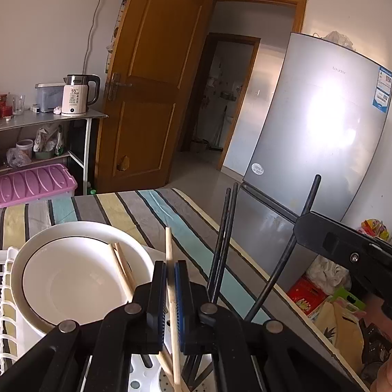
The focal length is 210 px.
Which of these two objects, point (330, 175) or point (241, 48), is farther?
point (241, 48)

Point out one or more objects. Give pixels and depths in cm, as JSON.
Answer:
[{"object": "striped tablecloth", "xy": [106, 208], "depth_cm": 39.8}, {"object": "white bowl", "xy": [71, 281], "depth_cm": 18.9}, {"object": "wooden chopstick", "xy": [169, 246], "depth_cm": 14.0}, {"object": "silver fridge", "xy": [312, 143], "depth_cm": 74.0}]

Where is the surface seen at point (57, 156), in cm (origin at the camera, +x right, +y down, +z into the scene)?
(-94.1, -29.4, 121.3)

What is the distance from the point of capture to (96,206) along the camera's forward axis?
15.45 inches

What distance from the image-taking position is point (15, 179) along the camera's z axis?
37.53 inches

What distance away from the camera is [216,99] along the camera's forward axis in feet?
11.484

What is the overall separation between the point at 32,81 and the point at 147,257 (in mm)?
1461

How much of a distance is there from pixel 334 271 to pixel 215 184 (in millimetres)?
1837

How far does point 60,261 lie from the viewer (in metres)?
0.192

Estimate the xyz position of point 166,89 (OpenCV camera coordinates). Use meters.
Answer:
(-0.206, -0.821, 1.464)

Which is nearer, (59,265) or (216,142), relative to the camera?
(59,265)

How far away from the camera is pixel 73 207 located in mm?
364

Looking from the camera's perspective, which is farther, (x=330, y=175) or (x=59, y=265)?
(x=330, y=175)

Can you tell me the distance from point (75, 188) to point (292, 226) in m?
1.179

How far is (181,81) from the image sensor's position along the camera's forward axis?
1540 mm

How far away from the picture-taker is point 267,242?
0.944 m

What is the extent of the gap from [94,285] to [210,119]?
3711 mm

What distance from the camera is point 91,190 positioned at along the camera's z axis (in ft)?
4.302
